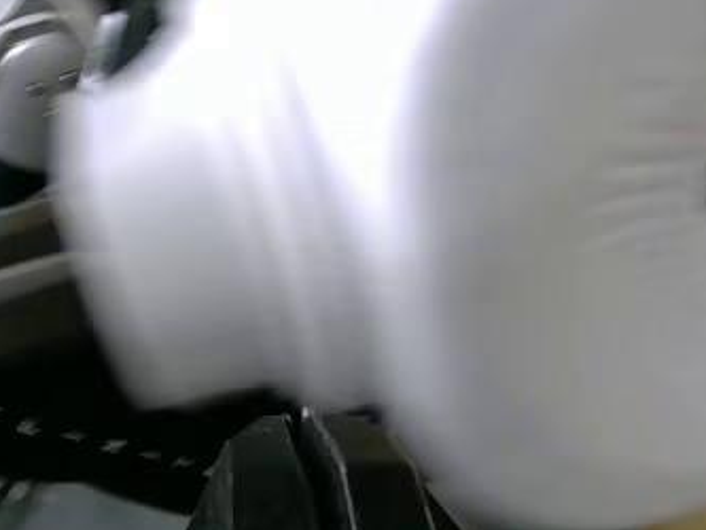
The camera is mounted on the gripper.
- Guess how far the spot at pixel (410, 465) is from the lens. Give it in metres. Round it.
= 0.08
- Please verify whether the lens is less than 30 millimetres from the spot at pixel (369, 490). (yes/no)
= No
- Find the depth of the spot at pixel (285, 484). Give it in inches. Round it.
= 3
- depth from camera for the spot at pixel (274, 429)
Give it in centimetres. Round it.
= 8
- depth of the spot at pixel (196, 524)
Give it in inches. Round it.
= 3
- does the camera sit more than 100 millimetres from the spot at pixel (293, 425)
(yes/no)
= No
